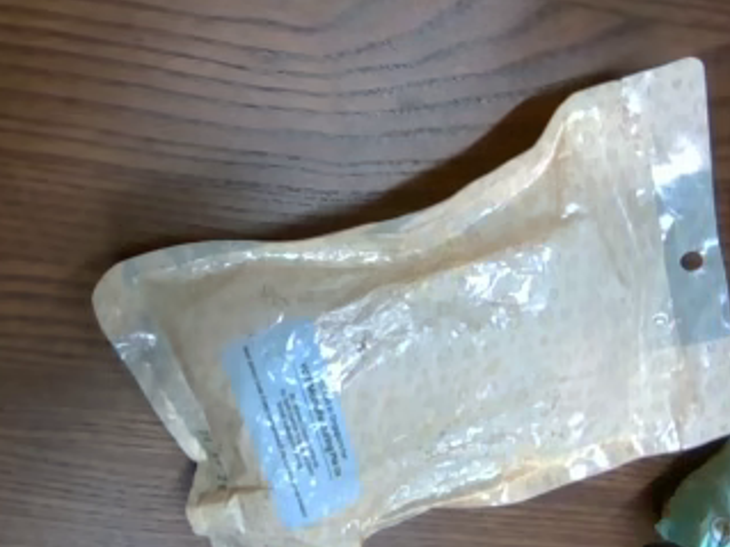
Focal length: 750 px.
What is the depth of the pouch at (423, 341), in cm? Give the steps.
Actual span ≈ 22.2 cm
Edge pixels: (167, 429), (717, 241)
Span in pixels = √((717 − 167)² + (429 − 241)²) = 581 px
Distance = focal length × actual span ÷ span in pixels = 750 × 22.2 ÷ 581 = 28.7 cm
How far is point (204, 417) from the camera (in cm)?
26.8
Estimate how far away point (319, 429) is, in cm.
26.0
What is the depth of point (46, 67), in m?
0.260
